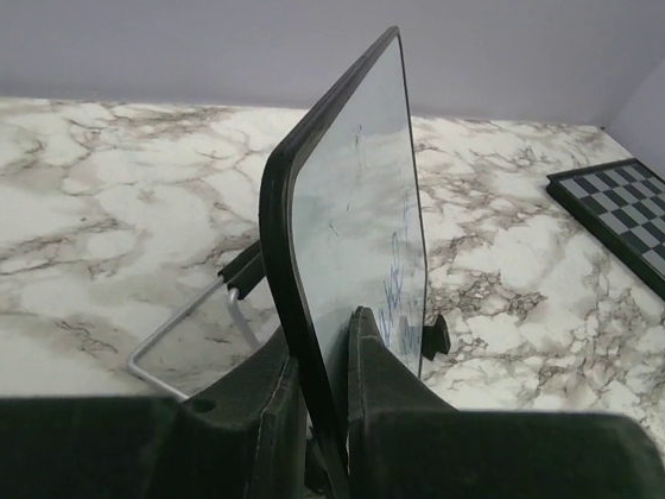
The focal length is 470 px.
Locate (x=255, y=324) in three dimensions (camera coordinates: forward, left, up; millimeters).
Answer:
(344, 56, -56)

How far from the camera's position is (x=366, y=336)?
11.5 cm

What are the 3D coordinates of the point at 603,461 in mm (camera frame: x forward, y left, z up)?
(29, -18, -14)

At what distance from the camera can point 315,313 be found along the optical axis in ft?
0.34

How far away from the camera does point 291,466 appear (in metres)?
0.09

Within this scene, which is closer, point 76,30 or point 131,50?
point 76,30

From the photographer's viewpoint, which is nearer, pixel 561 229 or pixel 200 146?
pixel 200 146

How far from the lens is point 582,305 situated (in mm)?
495

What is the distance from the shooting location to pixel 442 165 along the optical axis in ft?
1.98

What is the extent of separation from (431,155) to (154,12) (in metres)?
0.36

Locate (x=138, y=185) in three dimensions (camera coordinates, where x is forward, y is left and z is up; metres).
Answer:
(0.402, 0.165, 0.054)

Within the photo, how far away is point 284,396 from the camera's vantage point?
0.266 feet

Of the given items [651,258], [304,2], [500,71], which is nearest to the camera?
[304,2]

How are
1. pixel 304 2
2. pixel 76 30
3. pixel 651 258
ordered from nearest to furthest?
pixel 76 30 → pixel 304 2 → pixel 651 258

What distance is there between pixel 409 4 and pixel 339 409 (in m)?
0.55

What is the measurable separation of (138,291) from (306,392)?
26.1cm

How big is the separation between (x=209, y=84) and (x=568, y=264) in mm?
460

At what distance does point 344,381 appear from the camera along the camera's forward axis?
119mm

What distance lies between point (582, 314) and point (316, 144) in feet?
1.53

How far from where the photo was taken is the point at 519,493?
2.8cm

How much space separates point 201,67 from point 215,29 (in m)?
0.04

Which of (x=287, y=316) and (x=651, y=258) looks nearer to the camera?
(x=287, y=316)

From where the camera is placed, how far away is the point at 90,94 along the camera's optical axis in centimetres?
46.5
